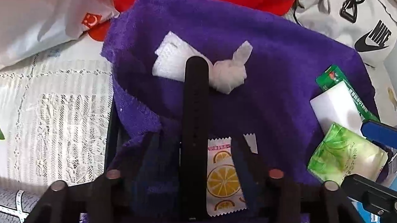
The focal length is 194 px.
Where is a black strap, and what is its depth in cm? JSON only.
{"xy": [196, 121], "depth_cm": 14.2}
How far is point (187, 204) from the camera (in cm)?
11.9
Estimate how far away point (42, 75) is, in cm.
15.0
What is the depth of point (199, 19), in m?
0.190
